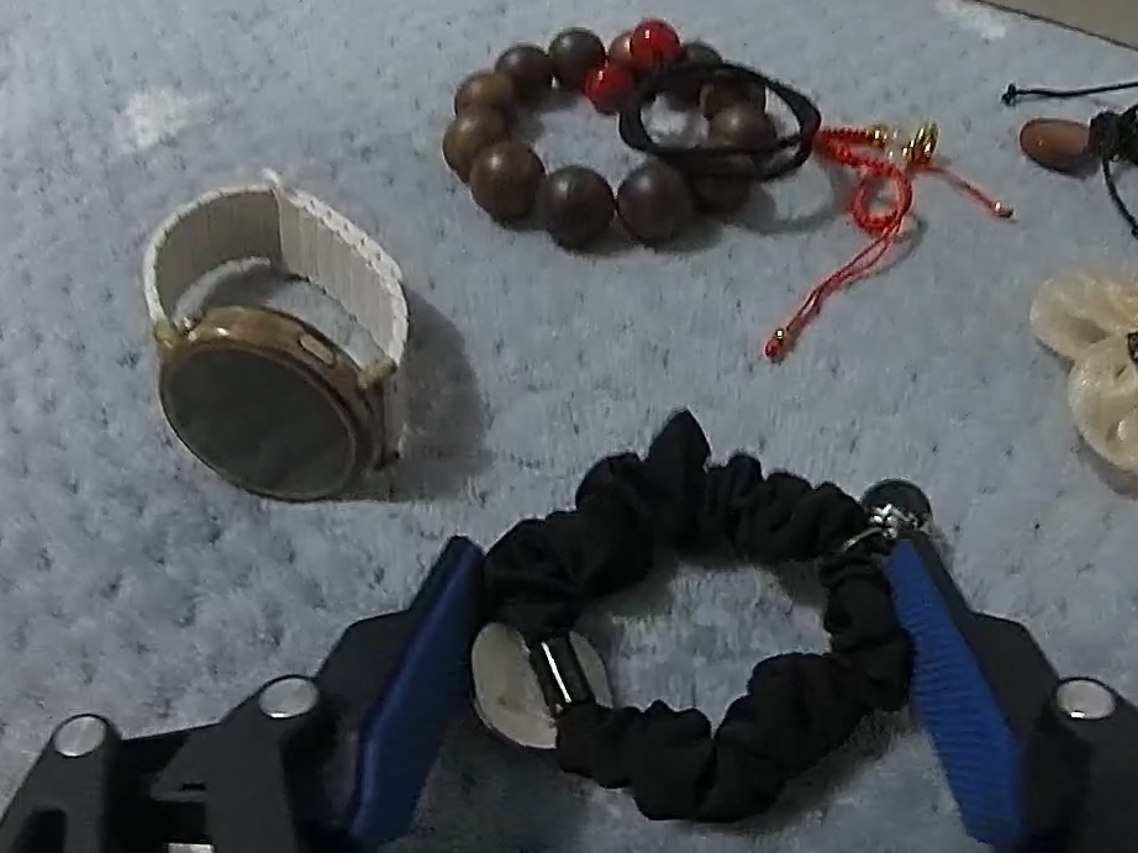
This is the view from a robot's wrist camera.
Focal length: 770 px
Leave the leftmost of the two items and take the other. Which one gets taken, the white-strap watch or the small dark bead at [577, 205]?
1: the small dark bead 2: the white-strap watch
Answer: 1
An arm moving in from the image's left side grabs the first object it reaches horizontally. Which is it, the small dark bead at [577, 205] or the white-strap watch?
1: the white-strap watch 2: the small dark bead
Answer: 1
If someone wrongly assumed the black scrunchie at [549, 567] and the small dark bead at [577, 205] were equally far from the camera, would they underestimate or overestimate how big the small dark bead at [577, 205] is compared with the black scrunchie?
1: overestimate 2: underestimate
Answer: 2
Leaving out the nearer of the small dark bead at [577, 205] and the white-strap watch to the camera, is the white-strap watch the one left?
1: yes 2: no
Answer: 2
